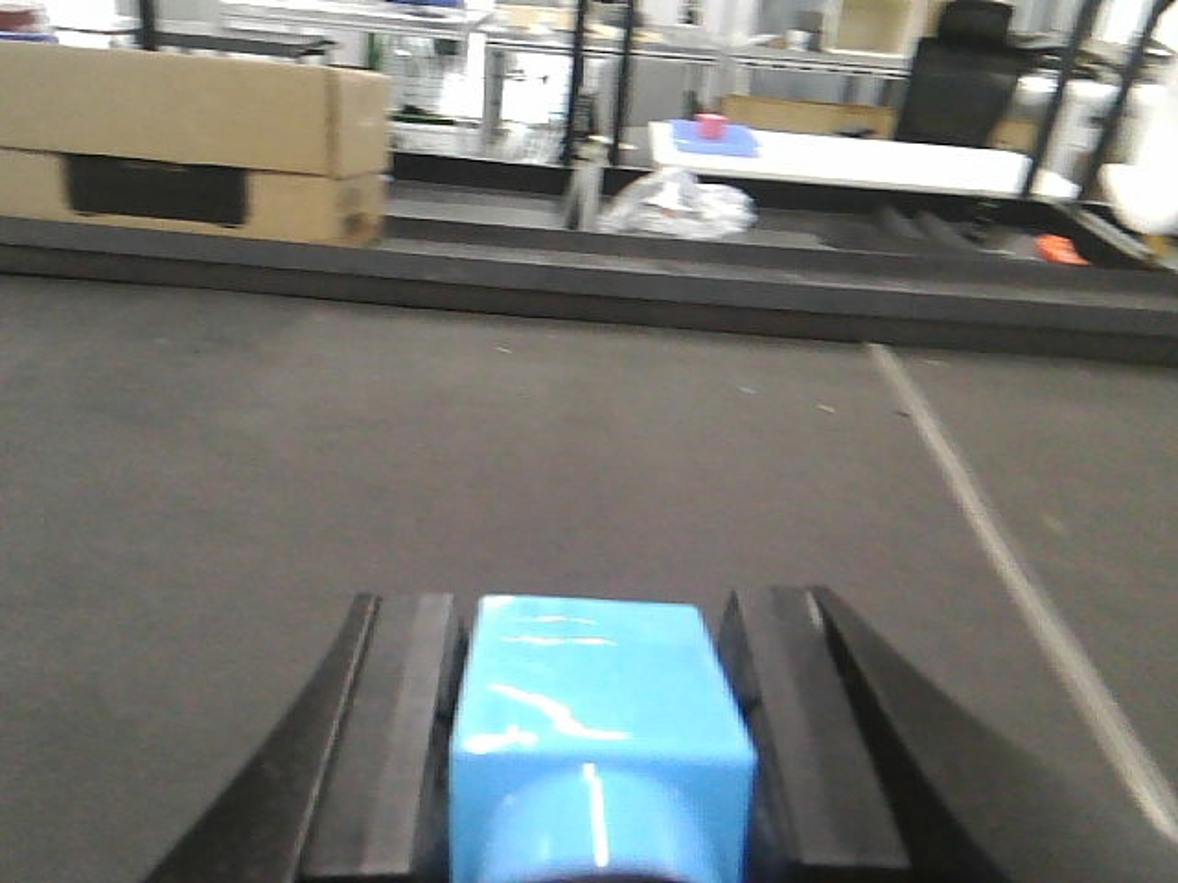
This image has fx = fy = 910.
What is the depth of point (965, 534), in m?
0.84
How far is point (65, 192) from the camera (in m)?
1.36
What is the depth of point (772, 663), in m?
0.10
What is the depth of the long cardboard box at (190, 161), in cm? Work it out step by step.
Physical size ≈ 25.2 cm
Edge pixels: (185, 230), (198, 56)
Apparent size = √((198 - 185)² + (230 - 56)²) = 174 px
Distance from the camera = focal length × physical size / apparent size = 910 × 25.2 / 174 = 131.8 cm
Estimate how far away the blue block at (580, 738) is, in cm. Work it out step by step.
Physical size ≈ 2.8 cm
Edge pixels: (450, 738), (751, 738)
Apparent size = 751 - 450 = 301 px
Distance from the camera = focal length × physical size / apparent size = 910 × 2.8 / 301 = 8.5 cm
